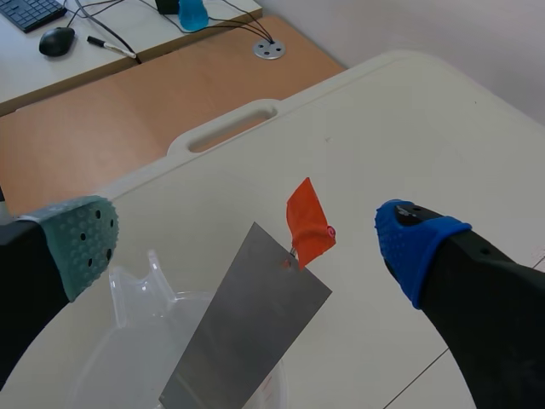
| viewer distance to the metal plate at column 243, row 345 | 15 centimeters |
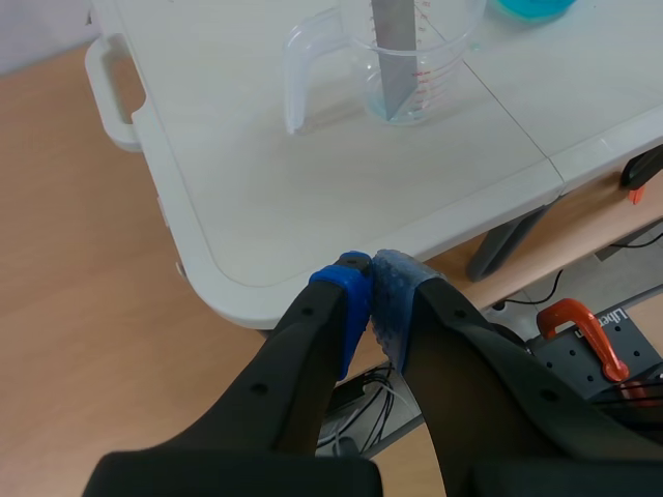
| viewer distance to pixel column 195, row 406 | 47 centimeters |
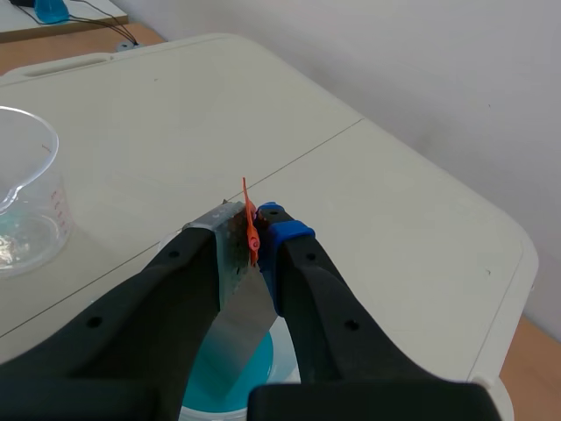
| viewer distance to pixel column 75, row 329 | 6 centimeters |
